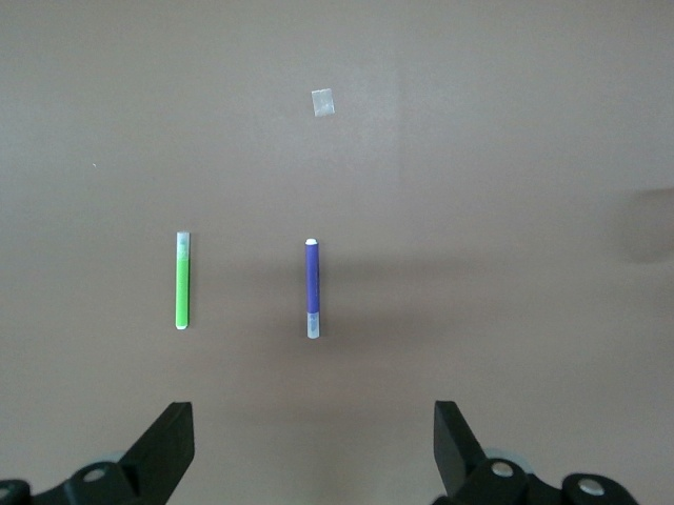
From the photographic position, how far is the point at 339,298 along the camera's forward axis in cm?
57.0

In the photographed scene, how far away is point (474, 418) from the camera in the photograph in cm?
58.6

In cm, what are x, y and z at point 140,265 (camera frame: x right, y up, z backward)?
(-27.8, -1.2, -56.5)

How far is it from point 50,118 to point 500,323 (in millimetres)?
667

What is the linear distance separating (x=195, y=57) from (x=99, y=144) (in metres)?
0.17

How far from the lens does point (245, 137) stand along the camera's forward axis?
0.53 meters

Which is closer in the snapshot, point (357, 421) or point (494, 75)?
point (494, 75)

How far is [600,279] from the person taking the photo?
551 mm

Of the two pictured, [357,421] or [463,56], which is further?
[357,421]

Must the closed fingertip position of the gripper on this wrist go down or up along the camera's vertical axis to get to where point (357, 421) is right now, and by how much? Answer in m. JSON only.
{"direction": "down", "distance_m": 0.179}

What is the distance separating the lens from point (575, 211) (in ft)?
1.76

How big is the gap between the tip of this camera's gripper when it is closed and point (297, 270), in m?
0.40

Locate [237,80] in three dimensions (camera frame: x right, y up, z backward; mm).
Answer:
(-131, 226, -519)

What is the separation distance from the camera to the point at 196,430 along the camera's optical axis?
0.60 m

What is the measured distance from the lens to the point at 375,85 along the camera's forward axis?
0.52m

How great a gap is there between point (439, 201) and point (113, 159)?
43.8 centimetres

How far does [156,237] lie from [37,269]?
0.594 ft

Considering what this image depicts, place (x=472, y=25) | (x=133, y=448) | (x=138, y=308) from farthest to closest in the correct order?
(x=138, y=308) → (x=472, y=25) → (x=133, y=448)

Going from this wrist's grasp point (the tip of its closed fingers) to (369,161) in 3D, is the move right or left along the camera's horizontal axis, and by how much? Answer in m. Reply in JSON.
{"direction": "right", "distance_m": 0.048}

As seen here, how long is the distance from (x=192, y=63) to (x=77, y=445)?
0.58 metres

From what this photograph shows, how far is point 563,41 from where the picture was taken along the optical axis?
0.49m

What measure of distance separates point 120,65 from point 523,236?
22.51 inches

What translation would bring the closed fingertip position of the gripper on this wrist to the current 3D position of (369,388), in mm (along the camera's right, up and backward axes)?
(52, -128, -424)

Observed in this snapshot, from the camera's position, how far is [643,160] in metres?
0.52

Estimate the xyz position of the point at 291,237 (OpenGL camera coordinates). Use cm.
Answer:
(-6.6, 2.7, -55.4)

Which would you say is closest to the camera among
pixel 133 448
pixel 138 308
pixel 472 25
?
pixel 133 448
